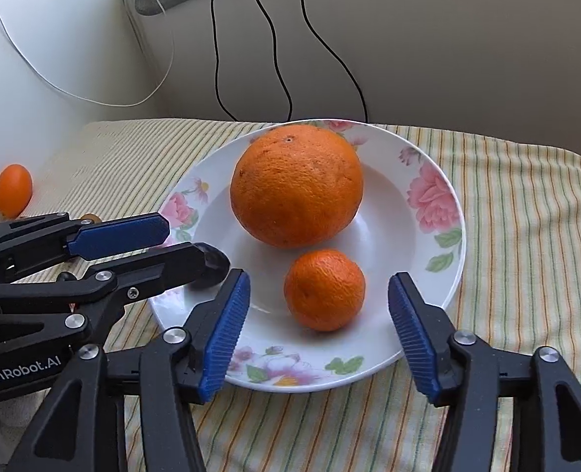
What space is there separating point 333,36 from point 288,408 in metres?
0.388

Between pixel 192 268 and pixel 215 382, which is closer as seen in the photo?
pixel 215 382

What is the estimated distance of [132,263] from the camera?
0.365 feet

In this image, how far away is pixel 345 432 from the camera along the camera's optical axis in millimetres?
118

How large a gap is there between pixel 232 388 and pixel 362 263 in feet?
0.319

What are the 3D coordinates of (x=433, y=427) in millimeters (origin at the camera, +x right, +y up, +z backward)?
(62, -91, -109)

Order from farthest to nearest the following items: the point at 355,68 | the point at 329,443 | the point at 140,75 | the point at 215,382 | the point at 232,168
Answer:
the point at 140,75 > the point at 355,68 > the point at 232,168 > the point at 329,443 > the point at 215,382

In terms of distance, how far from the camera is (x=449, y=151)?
20.4cm

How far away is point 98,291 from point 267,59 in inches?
15.08

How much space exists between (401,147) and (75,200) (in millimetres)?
328

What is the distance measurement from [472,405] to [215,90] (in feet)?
1.672

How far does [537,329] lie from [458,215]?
80mm

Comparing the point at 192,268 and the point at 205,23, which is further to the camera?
the point at 205,23

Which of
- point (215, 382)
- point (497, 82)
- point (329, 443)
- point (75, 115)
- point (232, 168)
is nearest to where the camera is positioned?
point (215, 382)

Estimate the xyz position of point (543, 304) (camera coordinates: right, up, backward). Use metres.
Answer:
(0.139, -0.044, -0.124)

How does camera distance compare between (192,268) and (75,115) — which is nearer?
(192,268)

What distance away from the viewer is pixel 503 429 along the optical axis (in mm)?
95

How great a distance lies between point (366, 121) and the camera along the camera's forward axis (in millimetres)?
422

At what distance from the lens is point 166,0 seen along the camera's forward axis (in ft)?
1.125

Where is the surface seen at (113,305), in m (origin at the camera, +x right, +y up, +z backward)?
(-0.064, -0.027, -0.095)

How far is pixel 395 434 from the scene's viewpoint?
0.368ft

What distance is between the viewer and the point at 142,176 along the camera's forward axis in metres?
0.265

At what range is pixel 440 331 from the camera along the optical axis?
0.076m
